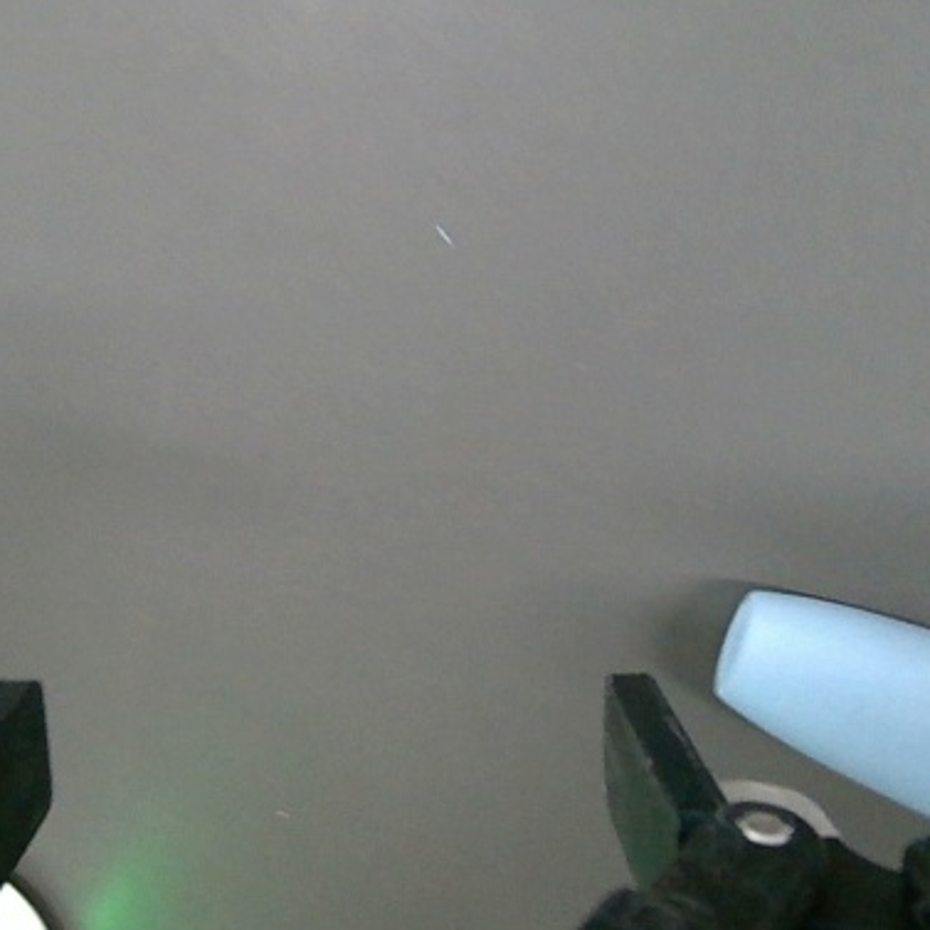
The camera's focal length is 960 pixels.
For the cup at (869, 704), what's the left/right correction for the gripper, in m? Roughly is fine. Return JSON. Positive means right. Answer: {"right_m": 0.21}
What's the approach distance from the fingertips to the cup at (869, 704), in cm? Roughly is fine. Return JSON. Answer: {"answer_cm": 22}
